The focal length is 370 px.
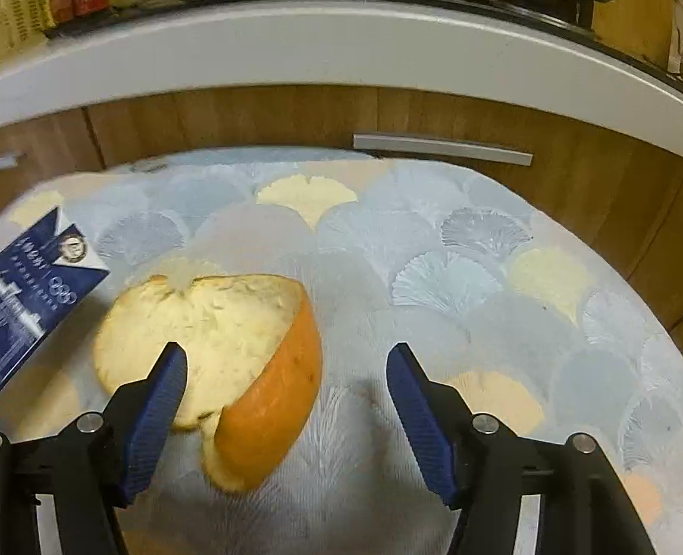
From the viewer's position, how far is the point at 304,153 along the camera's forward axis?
0.24m

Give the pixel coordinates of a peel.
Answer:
(219, 351)

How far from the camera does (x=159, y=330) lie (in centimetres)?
13.1

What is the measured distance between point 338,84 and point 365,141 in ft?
0.15

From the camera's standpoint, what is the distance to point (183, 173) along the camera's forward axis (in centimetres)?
22.0

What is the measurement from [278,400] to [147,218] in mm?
150

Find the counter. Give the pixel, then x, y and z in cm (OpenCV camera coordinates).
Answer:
(291, 47), at (-2.7, -14.5, 19.8)

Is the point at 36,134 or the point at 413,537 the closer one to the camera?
the point at 413,537

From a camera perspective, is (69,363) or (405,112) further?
(405,112)

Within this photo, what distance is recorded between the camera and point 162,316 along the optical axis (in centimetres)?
13.5

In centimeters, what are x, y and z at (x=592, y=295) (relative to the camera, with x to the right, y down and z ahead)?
(14.2, 1.2, 17.1)

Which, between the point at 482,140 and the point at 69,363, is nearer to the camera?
the point at 69,363

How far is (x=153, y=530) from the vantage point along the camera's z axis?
0.10m

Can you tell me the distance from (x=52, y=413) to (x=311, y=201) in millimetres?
176

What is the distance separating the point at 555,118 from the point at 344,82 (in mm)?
164

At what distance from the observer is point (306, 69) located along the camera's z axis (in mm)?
210

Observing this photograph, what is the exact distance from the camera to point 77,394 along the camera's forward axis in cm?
12.6

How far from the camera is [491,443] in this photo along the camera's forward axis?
73 millimetres

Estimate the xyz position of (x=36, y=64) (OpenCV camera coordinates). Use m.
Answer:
(-0.239, -0.174, 0.180)
